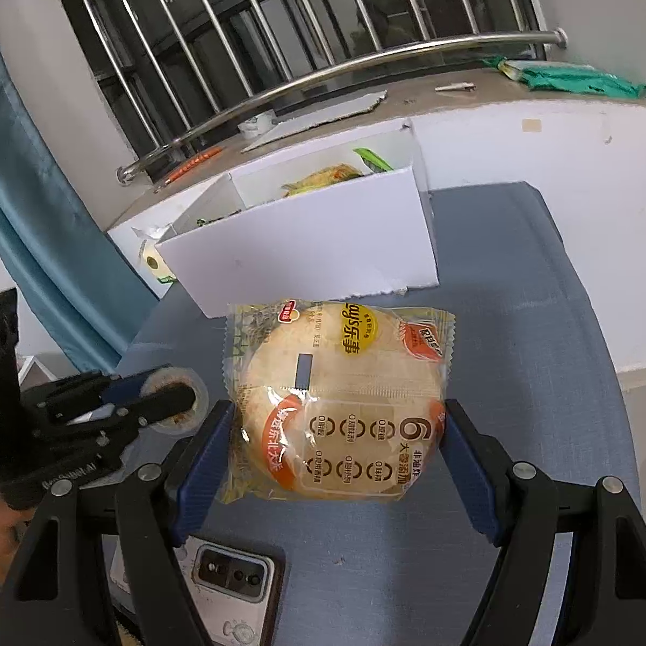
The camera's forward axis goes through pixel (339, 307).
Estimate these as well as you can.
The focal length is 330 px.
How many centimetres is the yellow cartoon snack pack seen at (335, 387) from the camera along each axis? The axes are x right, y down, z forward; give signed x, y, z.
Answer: (0.1, 2.3, 10.9)
